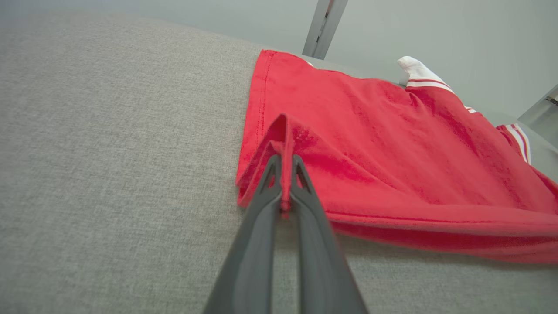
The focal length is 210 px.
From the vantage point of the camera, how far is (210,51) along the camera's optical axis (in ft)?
0.92

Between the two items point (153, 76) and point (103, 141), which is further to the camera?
point (153, 76)

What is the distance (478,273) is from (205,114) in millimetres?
258

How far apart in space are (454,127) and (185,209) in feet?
1.11

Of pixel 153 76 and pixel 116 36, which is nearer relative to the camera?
pixel 153 76

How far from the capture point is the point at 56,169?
0.13 meters

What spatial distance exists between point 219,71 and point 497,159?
345mm

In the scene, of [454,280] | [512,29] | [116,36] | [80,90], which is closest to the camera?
[454,280]

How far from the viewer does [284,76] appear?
0.27 meters

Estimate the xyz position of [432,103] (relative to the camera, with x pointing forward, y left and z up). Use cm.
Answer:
(31.1, -22.6, 6.7)

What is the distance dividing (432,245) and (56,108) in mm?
309

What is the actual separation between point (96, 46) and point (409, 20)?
0.74 m

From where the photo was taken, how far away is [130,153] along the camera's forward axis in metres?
0.15

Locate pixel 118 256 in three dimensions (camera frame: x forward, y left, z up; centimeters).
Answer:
(10.8, 8.7, -5.8)

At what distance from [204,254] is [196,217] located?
0.075 feet

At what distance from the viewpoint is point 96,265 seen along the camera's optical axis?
0.338 ft

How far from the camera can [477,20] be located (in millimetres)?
602

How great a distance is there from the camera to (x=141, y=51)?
240 mm

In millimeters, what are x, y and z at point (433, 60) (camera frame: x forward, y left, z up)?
(683, -505, 288)

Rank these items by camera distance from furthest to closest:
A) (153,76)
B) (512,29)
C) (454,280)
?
(512,29) > (153,76) > (454,280)

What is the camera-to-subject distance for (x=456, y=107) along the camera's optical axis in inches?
11.58

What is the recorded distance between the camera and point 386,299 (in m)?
0.13

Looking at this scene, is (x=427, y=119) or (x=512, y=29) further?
(x=512, y=29)
